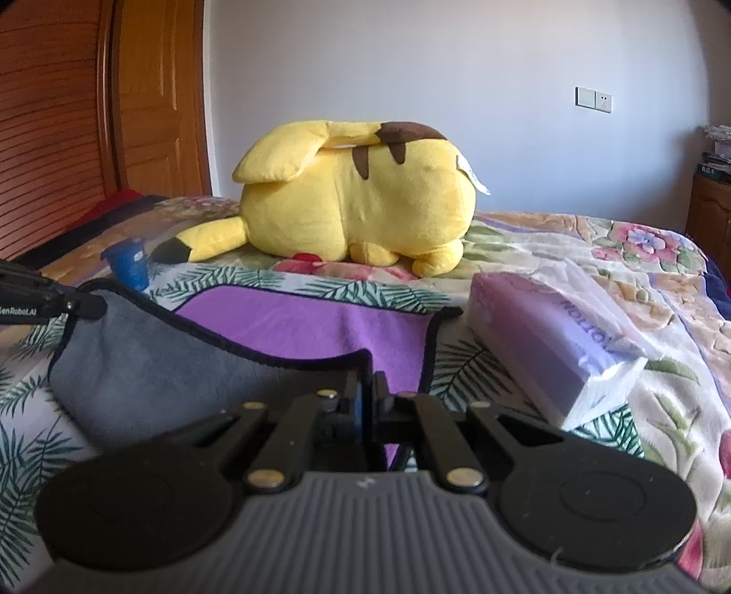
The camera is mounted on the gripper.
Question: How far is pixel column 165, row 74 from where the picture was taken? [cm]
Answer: 115.7cm

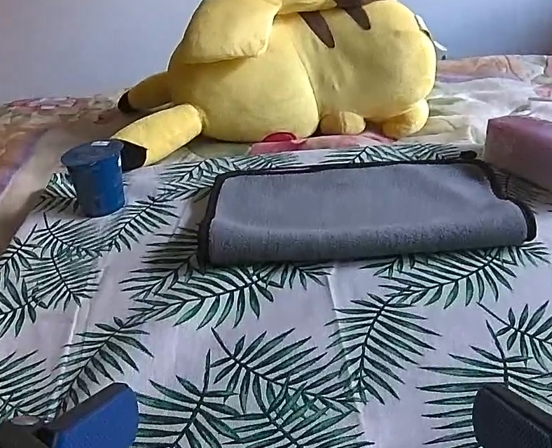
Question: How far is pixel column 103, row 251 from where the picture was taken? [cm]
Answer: 46.6cm

